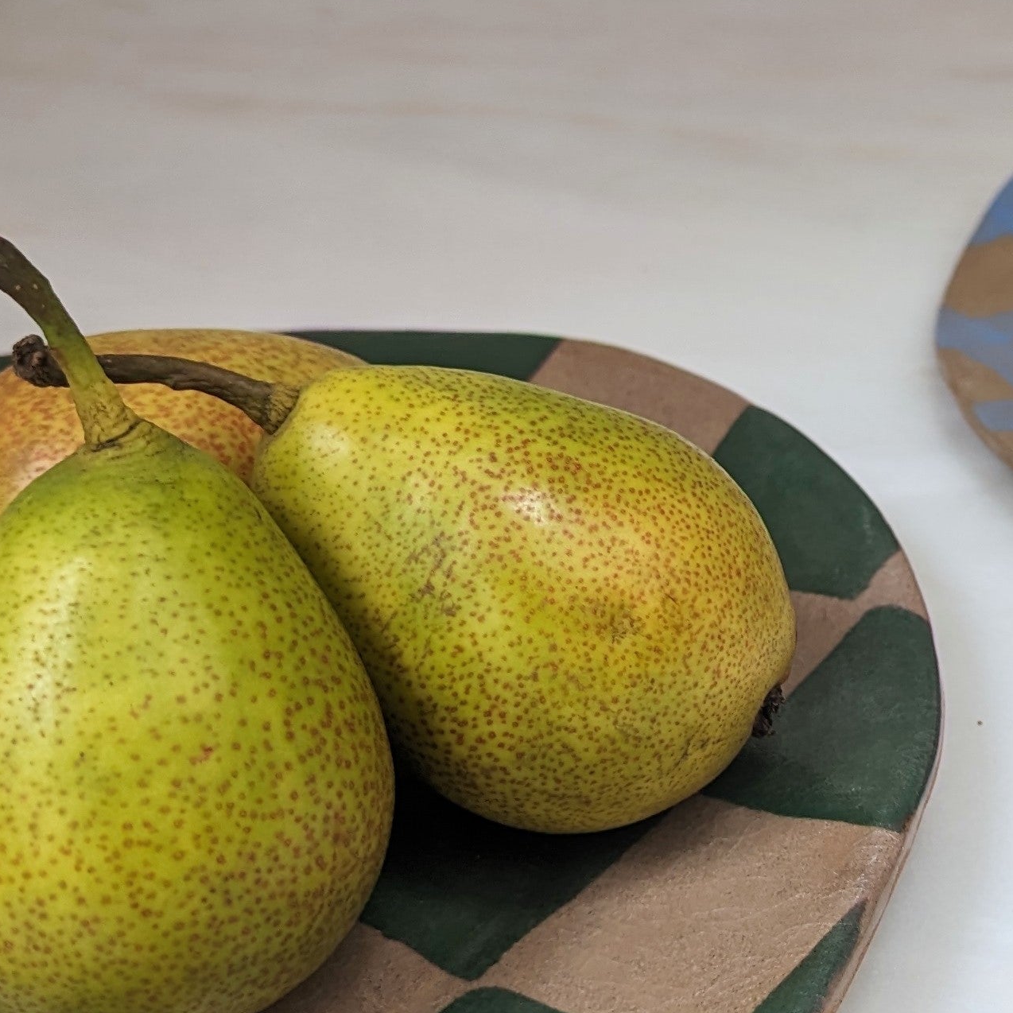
the speckled pear seen at (x=128, y=745) camera range = 42.2 centimetres
the pear stem seen at (x=164, y=374) camera range = 46.5 centimetres
distance from camera to pixel (x=698, y=42) = 81.4 centimetres
